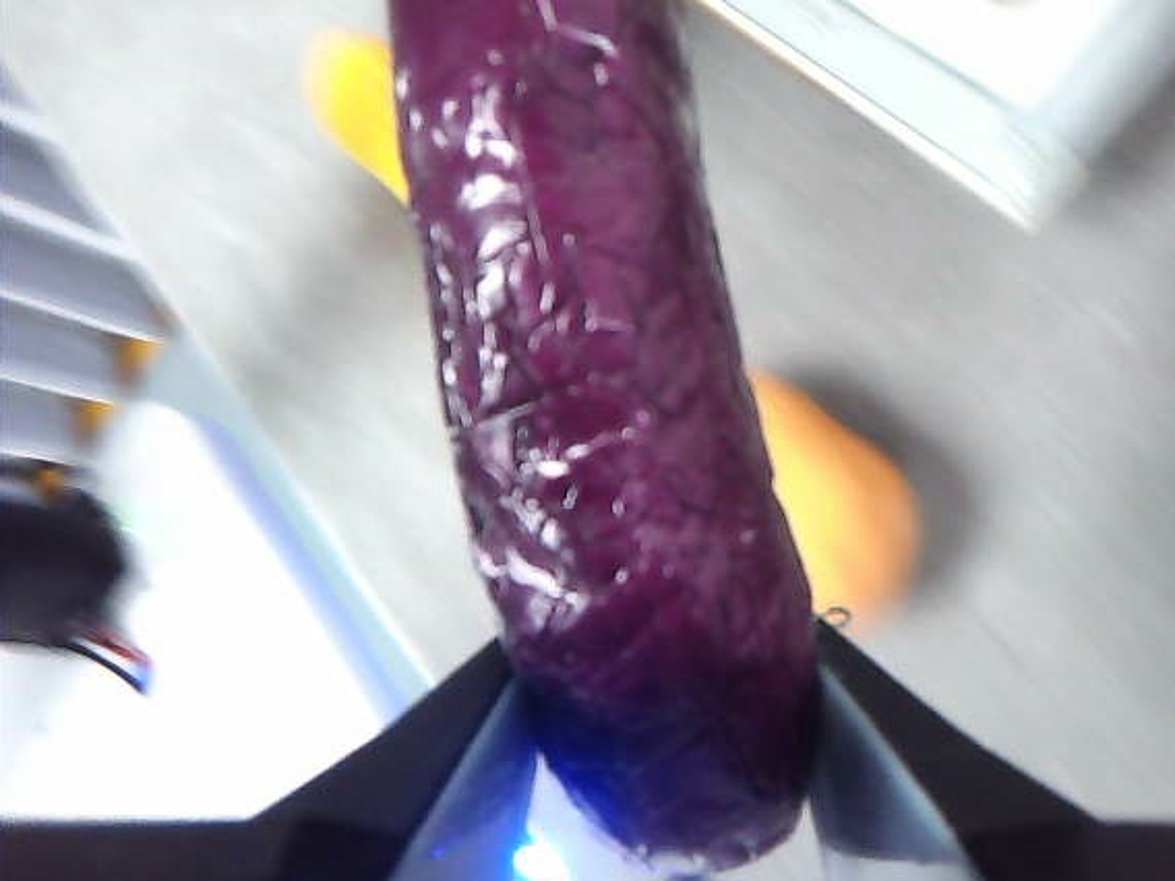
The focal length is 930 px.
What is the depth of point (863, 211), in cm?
29.9
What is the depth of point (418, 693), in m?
0.354
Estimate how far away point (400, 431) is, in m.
0.372
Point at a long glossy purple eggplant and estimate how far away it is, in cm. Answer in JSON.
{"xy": [640, 565], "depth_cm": 9.6}
